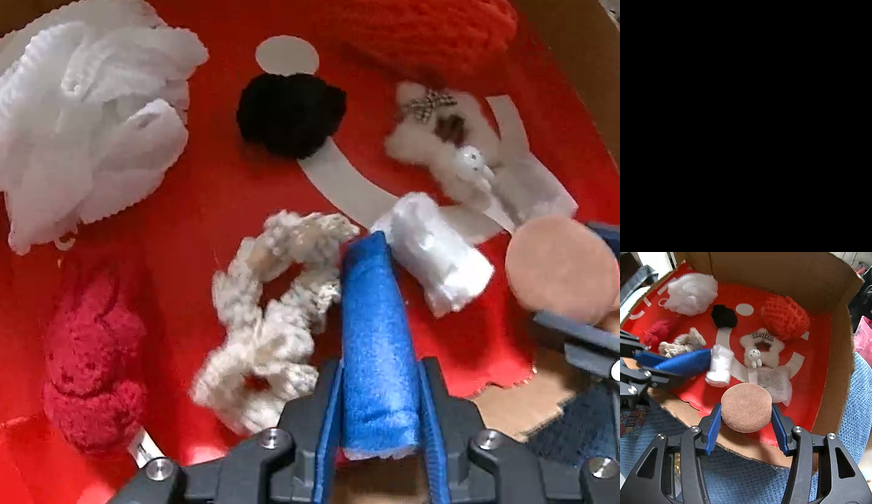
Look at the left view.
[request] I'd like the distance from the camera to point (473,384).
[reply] about 14.0 centimetres
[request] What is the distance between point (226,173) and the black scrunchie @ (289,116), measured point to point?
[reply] about 3.7 centimetres
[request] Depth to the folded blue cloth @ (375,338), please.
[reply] about 10.8 centimetres
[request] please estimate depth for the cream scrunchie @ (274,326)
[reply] about 11.8 centimetres
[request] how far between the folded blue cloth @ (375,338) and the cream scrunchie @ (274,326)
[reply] about 3.2 centimetres
